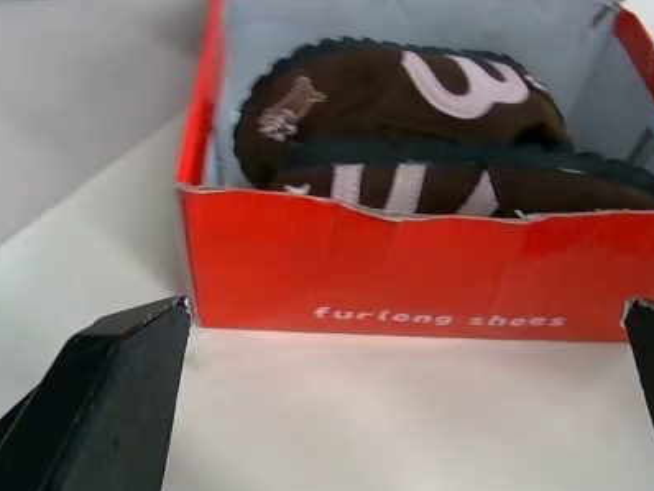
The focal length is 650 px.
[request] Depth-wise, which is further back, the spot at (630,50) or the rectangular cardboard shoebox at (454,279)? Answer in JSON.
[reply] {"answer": "spot at (630,50)"}
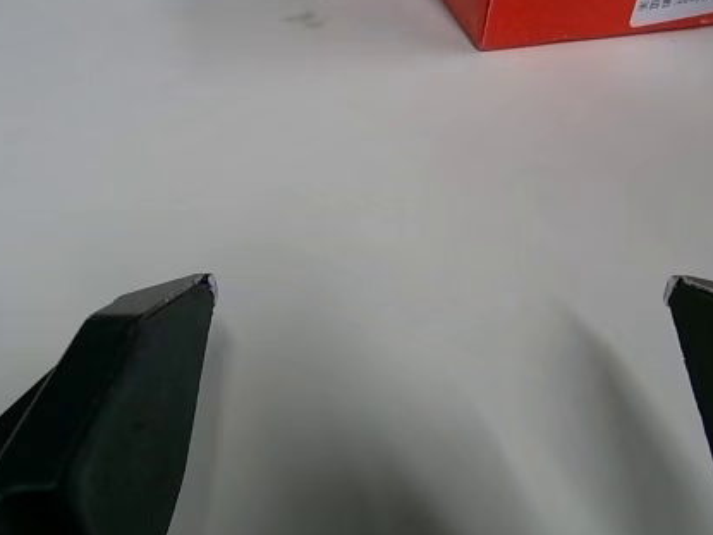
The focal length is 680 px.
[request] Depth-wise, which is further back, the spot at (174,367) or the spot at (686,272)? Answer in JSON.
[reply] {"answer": "spot at (686,272)"}
